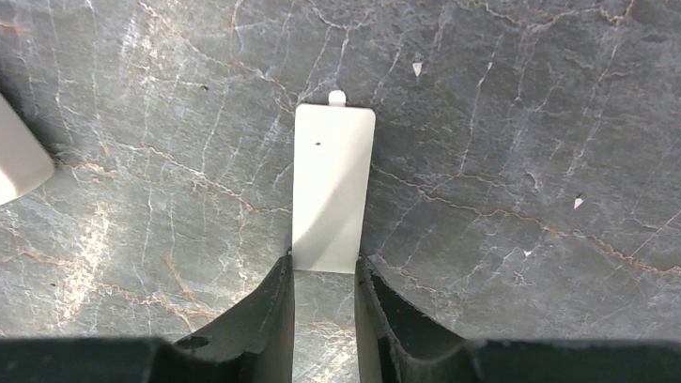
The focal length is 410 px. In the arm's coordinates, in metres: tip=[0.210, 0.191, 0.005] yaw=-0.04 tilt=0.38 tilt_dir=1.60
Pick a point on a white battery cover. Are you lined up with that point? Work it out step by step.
White battery cover: at (332, 185)
Spot straight below the gripper: (326, 263)
Error right in the image: about 0.002 m
Error up in the image: about 0.032 m
Image right, in the arm's axes = (cos(yaw), sin(yaw)) = (cos(-0.04), sin(-0.04)) = (0.999, -0.040)
Image up, in the arm's axes = (-sin(yaw), cos(yaw)) = (0.040, 0.999)
Move = error right * image right + error up * image up = 0.002 * (0.999, -0.040) + 0.032 * (0.040, 0.999) = (0.003, 0.032) m
Goal = tip + move = (0.210, 0.191) + (0.003, 0.032) = (0.213, 0.223) m
Distance to move = sqrt(0.003^2 + 0.032^2) = 0.032 m
Lined up (within 0.02 m)? 0.032 >= 0.02, so no
